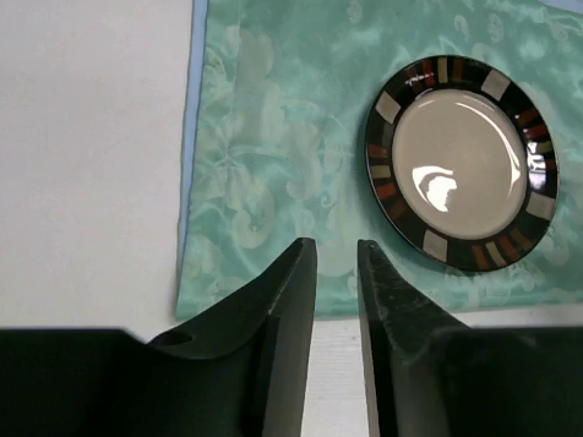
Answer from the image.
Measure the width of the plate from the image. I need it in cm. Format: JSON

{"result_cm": 22.1}

